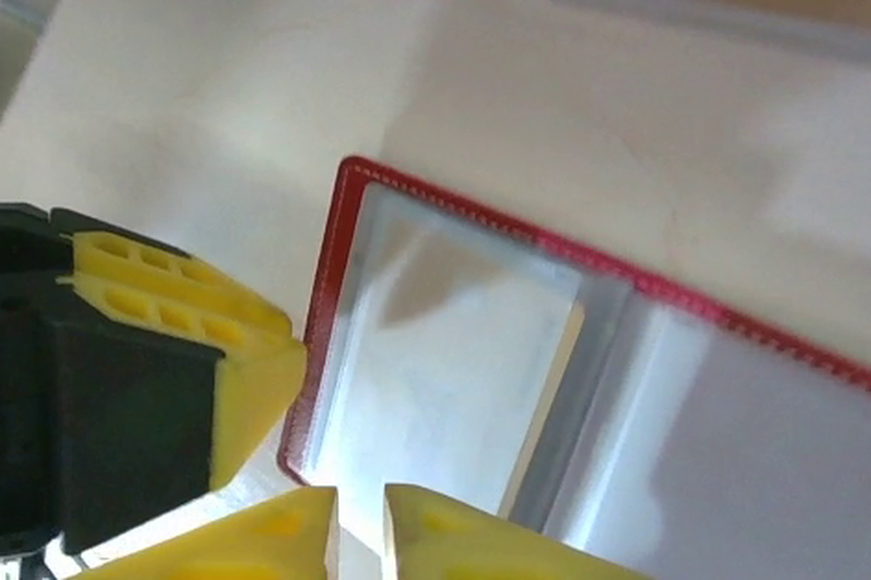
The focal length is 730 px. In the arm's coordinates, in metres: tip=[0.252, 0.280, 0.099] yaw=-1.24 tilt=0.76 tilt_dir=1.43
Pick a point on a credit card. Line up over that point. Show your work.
Credit card: at (559, 375)
Spot straight below the gripper: (598, 383)
Offset right in the image ≈ -0.007 m
Offset up in the image ≈ 0.001 m
Image right, in the arm's axes = (cos(yaw), sin(yaw)) = (cos(-1.24), sin(-1.24)) = (0.325, -0.946)
Image up, in the arm's axes = (-sin(yaw), cos(yaw)) = (0.946, 0.325)
Move = offset right · image right + offset up · image up = -0.007 · (0.325, -0.946) + 0.001 · (0.946, 0.325) = (-0.001, 0.007) m
New position = tip + move = (0.252, 0.280) + (-0.001, 0.007) = (0.251, 0.287) m
Length of the move = √((-0.001)² + 0.007²) = 0.007 m
Lined up to begin with (within 0.02 m)? 0.007 < 0.02, so yes
